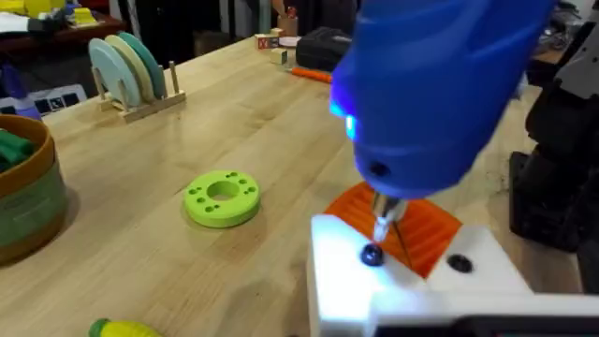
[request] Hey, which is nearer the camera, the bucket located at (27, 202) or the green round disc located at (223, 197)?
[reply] The bucket is nearer.
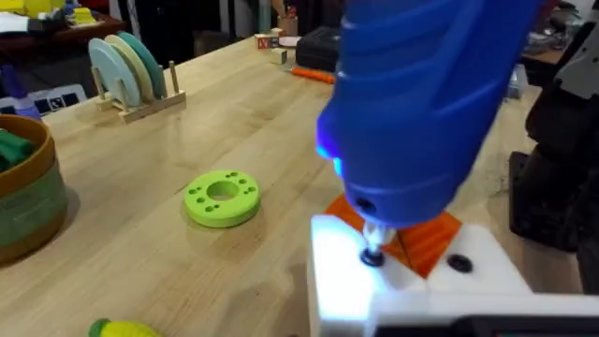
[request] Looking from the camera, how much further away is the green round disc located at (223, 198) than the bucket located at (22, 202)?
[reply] Close to 11 cm.
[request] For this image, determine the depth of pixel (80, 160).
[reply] 47 cm or so.
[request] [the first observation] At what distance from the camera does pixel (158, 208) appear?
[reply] 41 cm, roughly.
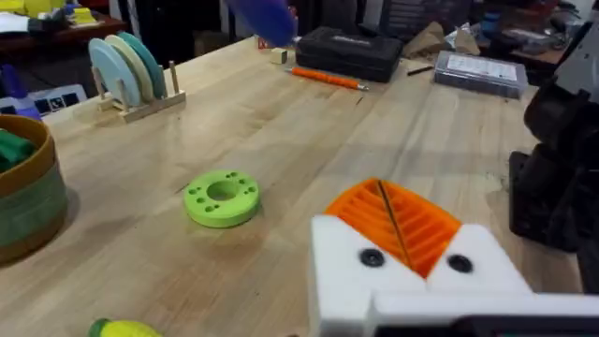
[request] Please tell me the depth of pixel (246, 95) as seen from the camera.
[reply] I'd estimate 68 cm.
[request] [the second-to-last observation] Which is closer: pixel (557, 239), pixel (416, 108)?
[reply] That's pixel (416, 108).
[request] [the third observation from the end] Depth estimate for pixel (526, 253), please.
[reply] About 39 cm from the camera.
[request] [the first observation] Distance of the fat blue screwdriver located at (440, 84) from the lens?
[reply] The camera is 10 cm from the fat blue screwdriver located at (440, 84).
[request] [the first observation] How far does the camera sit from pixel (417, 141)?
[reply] 11 cm.
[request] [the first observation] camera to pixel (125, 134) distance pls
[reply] Approximately 53 cm.
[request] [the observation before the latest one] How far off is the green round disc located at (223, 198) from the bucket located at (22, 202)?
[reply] Around 19 cm, point to point.
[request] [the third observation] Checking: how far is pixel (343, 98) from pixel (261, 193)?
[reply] Straight line: 34 cm.
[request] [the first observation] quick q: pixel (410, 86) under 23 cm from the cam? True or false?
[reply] true
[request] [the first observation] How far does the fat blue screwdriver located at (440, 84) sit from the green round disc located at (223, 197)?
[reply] About 36 cm.
